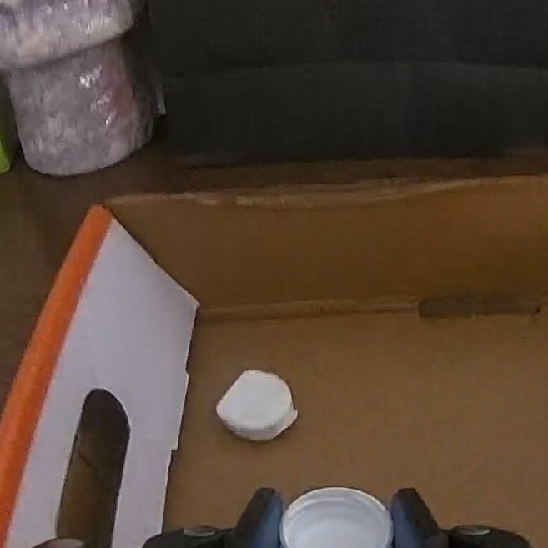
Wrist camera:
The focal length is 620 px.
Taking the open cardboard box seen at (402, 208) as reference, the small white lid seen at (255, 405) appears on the left side in the photo.
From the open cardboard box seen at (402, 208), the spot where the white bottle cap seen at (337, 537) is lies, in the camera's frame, 3 cm left, 10 cm down and 12 cm back.
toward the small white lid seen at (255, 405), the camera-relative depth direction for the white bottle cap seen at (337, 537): farther
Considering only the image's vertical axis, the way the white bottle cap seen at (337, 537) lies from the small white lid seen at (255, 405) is down.
